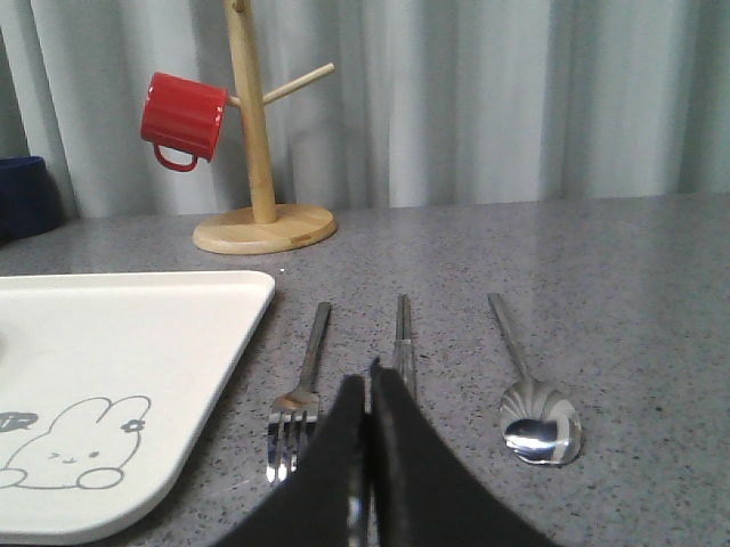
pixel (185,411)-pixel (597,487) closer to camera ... pixel (597,487)
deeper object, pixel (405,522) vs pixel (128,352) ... pixel (128,352)
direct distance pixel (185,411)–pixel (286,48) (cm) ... 45
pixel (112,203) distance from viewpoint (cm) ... 71
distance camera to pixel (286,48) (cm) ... 62
